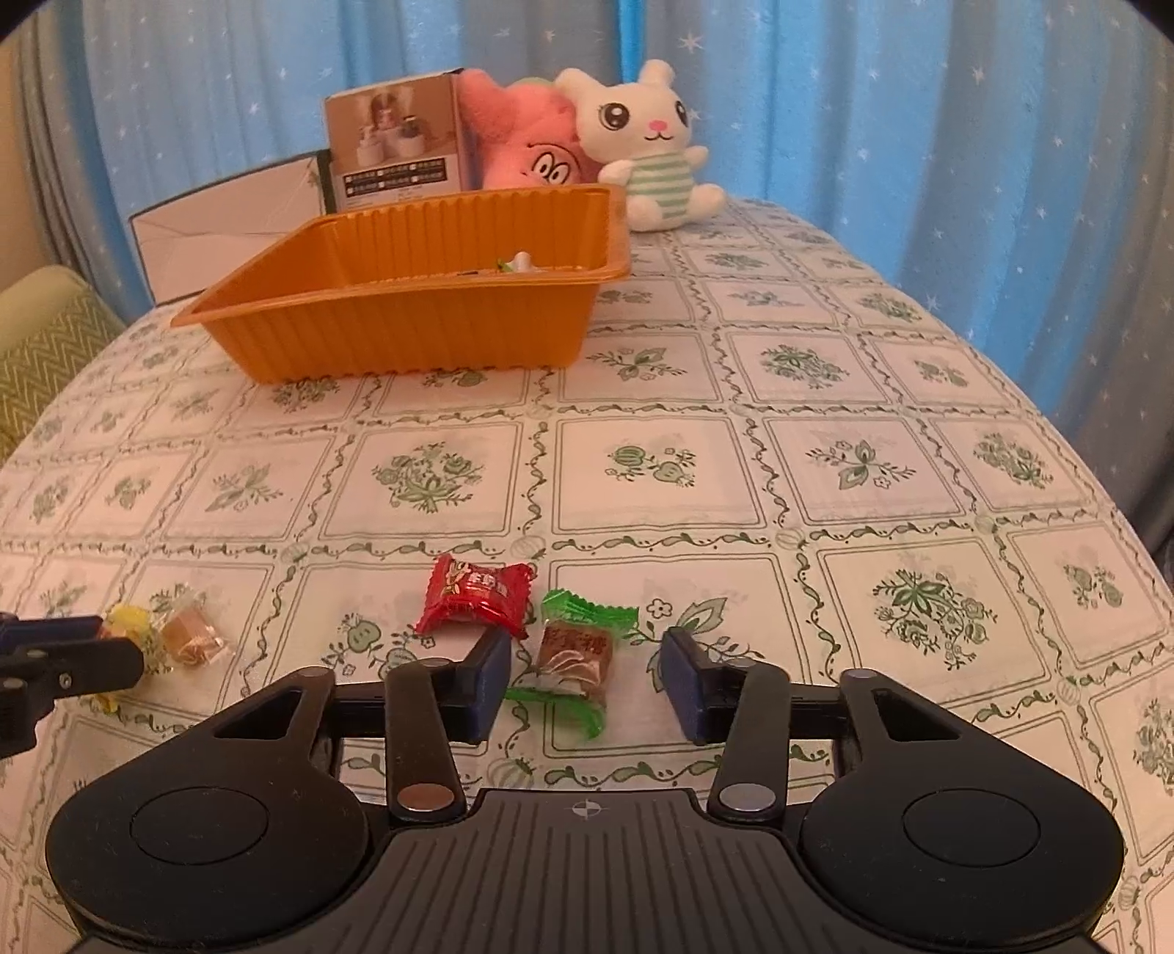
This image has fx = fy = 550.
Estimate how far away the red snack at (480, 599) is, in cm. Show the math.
Real span: about 3.4 cm
Opposite edges: (426, 592), (526, 605)
Span in pixels = sqrt((526 - 426)^2 + (605 - 592)^2) = 101 px
Depth = focal length * real span / span in pixels = 550 * 3.4 / 101 = 18.5 cm
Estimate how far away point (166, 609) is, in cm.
18.6
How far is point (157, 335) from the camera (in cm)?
41.2
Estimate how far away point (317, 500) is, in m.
0.232
